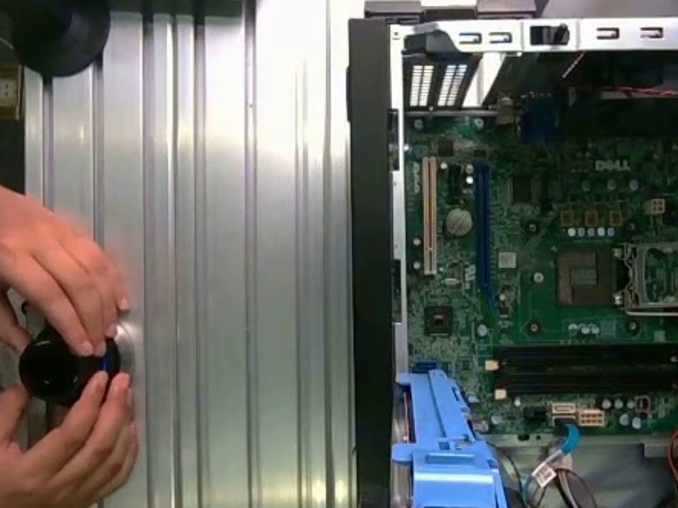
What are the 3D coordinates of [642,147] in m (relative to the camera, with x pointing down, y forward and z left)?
(-0.080, 0.433, -0.226)

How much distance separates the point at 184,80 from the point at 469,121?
0.222 meters

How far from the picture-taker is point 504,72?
36.1cm

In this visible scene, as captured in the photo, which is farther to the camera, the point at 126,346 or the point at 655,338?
the point at 126,346

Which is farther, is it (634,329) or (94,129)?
(94,129)

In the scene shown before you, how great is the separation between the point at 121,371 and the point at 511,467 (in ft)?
0.996

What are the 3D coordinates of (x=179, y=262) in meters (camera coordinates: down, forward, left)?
(0.007, 0.484, 0.122)

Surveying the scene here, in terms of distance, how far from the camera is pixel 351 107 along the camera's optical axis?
30.0cm

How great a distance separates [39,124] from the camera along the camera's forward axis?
497mm

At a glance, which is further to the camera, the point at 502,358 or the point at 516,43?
the point at 502,358

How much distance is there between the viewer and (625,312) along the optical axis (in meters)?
0.429

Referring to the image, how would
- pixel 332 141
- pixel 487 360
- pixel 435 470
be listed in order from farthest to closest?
pixel 332 141 → pixel 487 360 → pixel 435 470

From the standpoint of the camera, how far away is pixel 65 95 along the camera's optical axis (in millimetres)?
496

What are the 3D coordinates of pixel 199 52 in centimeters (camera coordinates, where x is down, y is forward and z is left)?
(-15.6, 49.0, 10.7)

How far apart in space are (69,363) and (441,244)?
27.7cm

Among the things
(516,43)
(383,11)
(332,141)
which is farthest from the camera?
(332,141)

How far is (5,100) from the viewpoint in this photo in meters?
1.356

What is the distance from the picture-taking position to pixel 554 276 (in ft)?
1.428

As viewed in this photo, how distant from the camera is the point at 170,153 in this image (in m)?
0.490

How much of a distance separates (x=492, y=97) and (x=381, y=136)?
0.160m

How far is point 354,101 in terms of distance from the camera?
0.982 feet

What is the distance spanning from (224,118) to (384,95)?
8.58 inches

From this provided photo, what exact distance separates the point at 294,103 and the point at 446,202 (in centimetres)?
14.3
